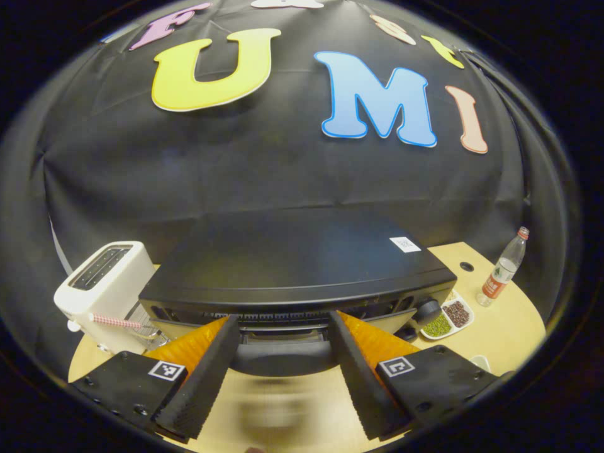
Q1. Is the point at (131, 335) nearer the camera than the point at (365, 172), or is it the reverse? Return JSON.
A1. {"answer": "point at (131, 335)"}

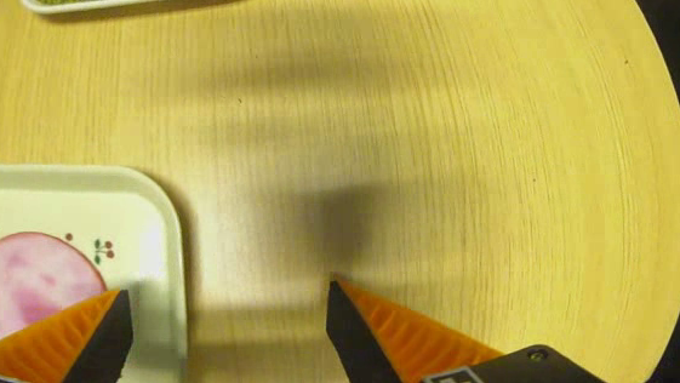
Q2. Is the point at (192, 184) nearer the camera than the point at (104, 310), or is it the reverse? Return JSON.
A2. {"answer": "point at (104, 310)"}

